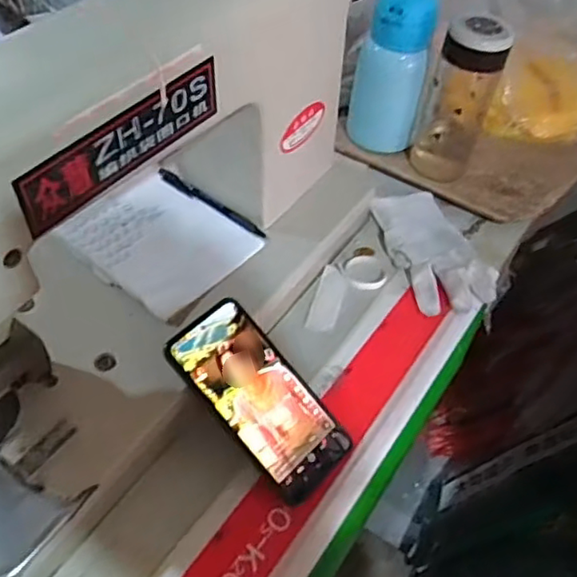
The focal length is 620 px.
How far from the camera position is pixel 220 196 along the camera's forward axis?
609 mm

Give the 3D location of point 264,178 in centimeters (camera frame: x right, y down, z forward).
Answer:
(-2.2, -10.0, 56.2)

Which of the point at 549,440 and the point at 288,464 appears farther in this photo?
the point at 549,440

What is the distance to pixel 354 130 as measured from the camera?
2.473 feet

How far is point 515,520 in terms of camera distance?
3.221 feet

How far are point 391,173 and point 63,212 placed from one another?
46.4 cm

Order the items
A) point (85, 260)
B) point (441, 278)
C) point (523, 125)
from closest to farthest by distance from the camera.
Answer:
1. point (85, 260)
2. point (441, 278)
3. point (523, 125)

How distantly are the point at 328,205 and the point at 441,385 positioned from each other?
0.683ft

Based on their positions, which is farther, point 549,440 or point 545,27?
point 549,440

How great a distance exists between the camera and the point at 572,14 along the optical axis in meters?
0.792

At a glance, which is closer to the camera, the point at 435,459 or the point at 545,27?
the point at 545,27

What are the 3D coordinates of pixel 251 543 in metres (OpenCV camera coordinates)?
(-0.029, 0.195, 0.469)

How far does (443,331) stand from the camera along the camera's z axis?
1.987ft

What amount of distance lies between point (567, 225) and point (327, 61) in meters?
0.711

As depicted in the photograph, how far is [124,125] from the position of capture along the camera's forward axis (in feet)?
1.249

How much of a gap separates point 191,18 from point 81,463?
12.63 inches

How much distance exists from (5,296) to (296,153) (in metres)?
0.311

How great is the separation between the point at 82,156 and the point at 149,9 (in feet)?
0.331

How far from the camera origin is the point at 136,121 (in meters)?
0.386

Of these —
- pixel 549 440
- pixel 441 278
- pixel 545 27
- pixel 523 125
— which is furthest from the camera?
pixel 549 440

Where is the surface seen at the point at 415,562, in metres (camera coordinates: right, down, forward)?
(0.233, 0.505, 1.134)

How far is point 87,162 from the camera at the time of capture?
367 millimetres

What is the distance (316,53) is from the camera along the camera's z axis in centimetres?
54.2
